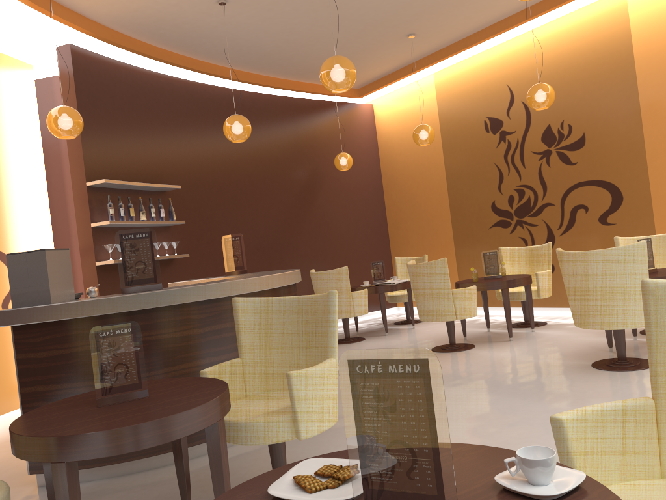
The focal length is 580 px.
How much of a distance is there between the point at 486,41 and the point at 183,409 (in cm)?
734

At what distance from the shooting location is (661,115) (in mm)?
6576

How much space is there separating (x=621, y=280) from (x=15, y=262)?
4260 mm

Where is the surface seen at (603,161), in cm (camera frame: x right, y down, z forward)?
(336, -110, 716)

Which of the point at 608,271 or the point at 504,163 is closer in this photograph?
the point at 608,271

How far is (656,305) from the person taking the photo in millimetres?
1671

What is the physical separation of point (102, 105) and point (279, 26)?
2286 mm

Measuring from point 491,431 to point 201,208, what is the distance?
5.40 m

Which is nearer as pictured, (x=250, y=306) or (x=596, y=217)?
(x=250, y=306)

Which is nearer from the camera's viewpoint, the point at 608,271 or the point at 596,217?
the point at 608,271

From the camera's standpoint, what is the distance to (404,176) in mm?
10007

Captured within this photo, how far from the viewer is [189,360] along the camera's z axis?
3696mm

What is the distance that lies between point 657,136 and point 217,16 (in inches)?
205

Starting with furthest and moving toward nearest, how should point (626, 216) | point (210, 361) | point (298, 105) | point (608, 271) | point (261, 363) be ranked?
point (298, 105) > point (626, 216) > point (608, 271) > point (210, 361) > point (261, 363)

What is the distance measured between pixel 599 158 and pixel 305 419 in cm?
600

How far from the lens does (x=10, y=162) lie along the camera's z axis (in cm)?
622

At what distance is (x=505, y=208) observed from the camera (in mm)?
8402

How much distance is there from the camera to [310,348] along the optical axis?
10.6 feet

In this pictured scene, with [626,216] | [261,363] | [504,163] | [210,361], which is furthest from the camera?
[504,163]

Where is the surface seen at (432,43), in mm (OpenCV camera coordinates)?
(1418, -2942, 8244)

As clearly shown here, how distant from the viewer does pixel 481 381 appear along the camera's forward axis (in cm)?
479

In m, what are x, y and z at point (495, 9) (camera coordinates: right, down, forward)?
(2.05, -3.02, 7.26)

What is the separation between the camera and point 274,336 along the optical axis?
3.31 meters
